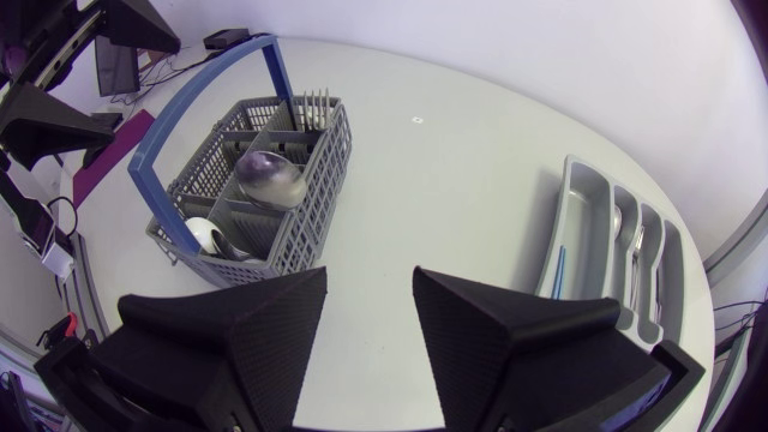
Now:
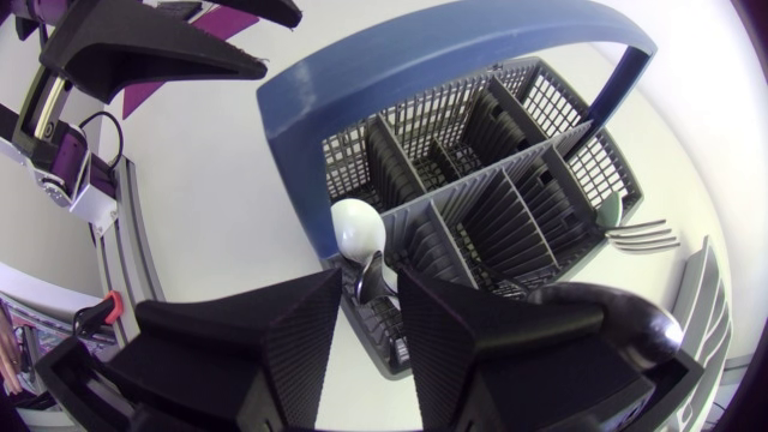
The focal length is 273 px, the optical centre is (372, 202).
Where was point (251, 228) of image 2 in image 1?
[150, 258]
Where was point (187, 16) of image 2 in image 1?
[112, 126]
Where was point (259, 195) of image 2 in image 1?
hidden
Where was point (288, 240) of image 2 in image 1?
[169, 259]
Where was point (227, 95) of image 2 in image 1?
hidden
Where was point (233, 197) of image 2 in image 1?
[141, 243]
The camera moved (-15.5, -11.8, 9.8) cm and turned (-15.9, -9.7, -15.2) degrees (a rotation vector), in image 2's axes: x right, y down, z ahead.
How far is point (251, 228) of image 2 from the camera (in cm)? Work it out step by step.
Same point in image 1: (150, 258)
Lens distortion: too large to triangulate
Depth ~ 25.9 cm
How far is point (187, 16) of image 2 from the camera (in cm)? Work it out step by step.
Same point in image 1: (112, 126)
Lens distortion: too large to triangulate
Depth ~ 48.6 cm
